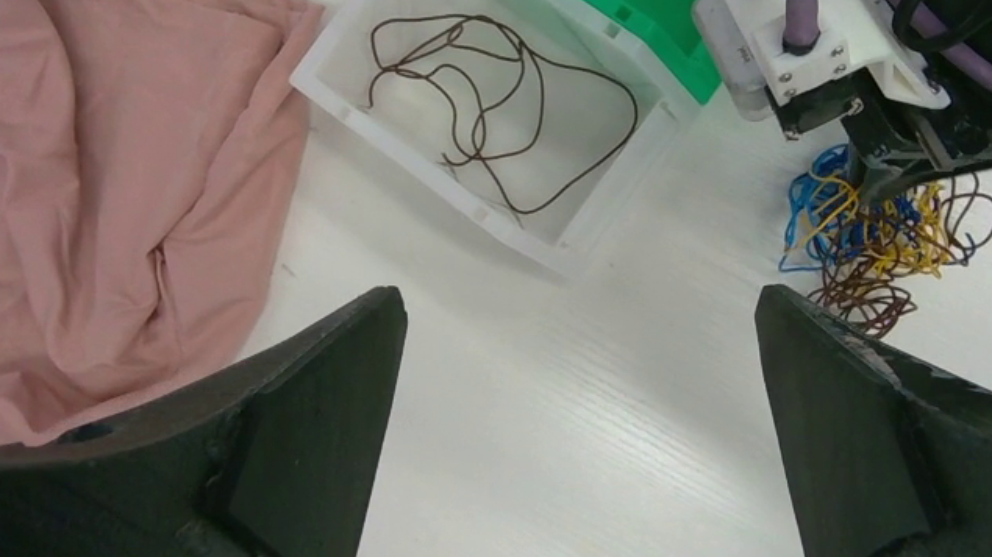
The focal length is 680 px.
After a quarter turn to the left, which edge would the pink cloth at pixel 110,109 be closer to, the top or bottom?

Bottom.

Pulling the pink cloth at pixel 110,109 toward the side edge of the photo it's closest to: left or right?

Left.

